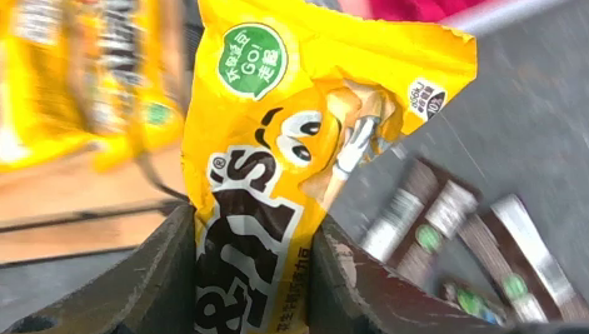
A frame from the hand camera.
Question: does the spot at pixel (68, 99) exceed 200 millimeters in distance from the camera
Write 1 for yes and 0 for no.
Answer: 1

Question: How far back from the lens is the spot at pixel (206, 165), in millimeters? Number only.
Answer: 117

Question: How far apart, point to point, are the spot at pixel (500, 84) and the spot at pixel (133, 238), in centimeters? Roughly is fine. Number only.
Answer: 36

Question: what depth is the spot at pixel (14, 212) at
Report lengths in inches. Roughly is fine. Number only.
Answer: 13

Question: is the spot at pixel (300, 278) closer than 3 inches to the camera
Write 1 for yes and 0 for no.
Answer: 0

